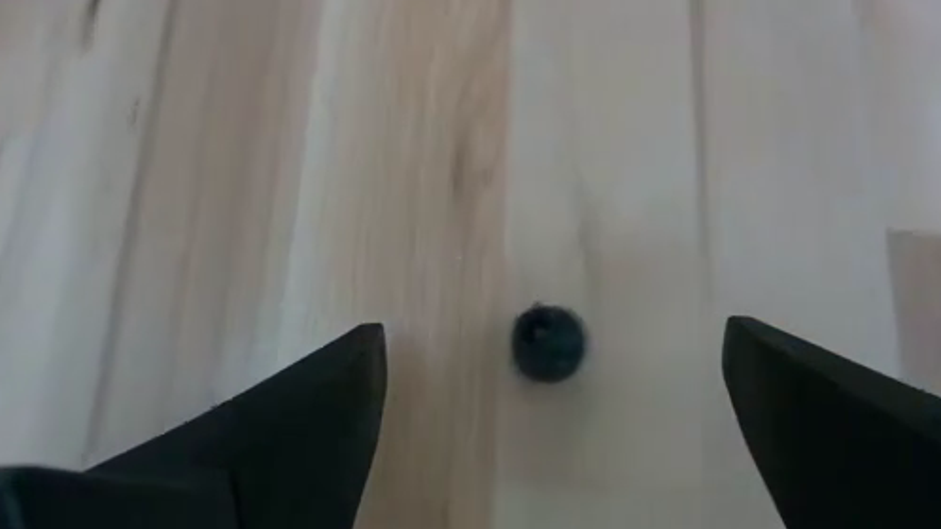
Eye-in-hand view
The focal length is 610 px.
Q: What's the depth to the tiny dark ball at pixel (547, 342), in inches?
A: 4.8 inches
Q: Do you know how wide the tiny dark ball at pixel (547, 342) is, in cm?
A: 1.5 centimetres
